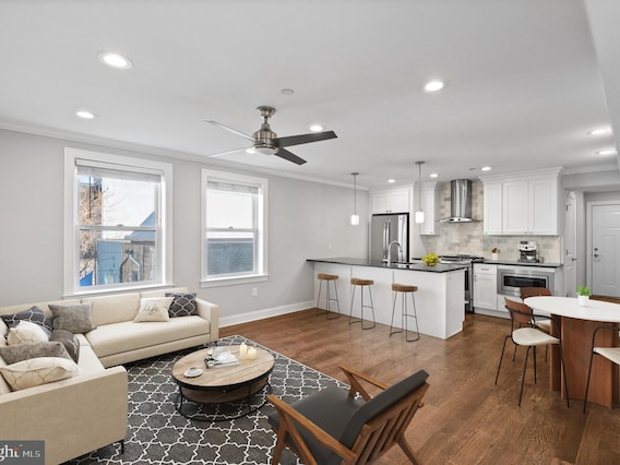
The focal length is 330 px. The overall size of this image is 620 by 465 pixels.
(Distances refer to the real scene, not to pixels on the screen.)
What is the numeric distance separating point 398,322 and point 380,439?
3.63m

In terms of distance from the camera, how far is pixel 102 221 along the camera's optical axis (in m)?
4.24

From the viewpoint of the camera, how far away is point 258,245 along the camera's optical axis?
19.0 ft

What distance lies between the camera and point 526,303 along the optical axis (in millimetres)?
3141

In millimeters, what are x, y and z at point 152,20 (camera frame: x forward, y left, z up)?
(1799, 846, 1141)

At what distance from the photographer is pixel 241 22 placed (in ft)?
5.92

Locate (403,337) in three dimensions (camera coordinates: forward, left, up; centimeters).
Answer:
(465, -133, -149)

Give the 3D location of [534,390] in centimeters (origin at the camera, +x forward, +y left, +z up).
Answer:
(303, -210, -148)

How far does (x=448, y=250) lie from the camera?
7193mm

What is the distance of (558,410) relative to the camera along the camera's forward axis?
8.76ft

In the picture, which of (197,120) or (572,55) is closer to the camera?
(572,55)

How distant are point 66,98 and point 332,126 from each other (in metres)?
2.43

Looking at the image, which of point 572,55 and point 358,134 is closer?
point 572,55

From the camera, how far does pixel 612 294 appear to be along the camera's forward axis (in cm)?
701

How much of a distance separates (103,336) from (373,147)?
381 centimetres

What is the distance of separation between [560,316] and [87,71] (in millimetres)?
4251

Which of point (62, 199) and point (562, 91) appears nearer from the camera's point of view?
point (562, 91)

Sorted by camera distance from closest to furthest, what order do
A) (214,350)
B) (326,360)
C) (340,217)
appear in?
(214,350) < (326,360) < (340,217)

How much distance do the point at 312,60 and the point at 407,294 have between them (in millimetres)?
3817

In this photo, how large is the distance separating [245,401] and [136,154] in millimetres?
3410

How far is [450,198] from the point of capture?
6975 millimetres

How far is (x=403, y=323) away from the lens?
5068mm

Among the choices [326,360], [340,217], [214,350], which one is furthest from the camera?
[340,217]
